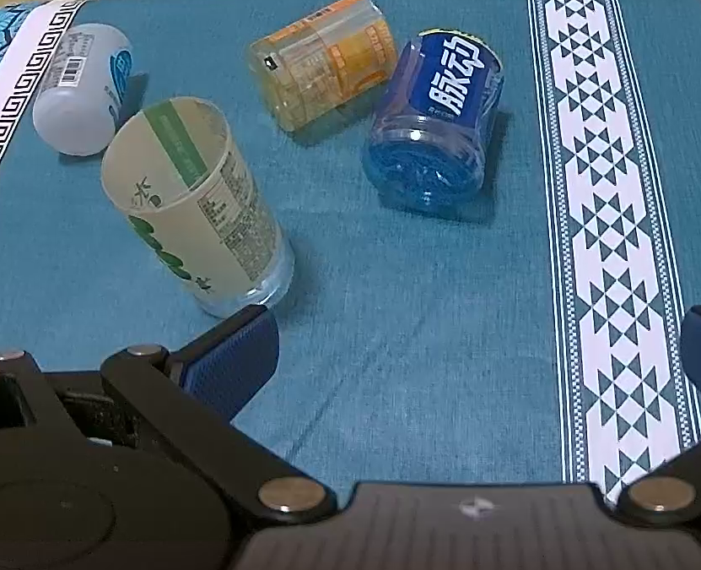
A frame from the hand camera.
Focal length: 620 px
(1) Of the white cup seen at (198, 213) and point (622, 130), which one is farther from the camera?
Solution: point (622, 130)
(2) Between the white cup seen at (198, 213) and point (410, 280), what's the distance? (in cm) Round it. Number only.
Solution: 12
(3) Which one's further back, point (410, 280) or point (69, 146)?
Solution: point (69, 146)
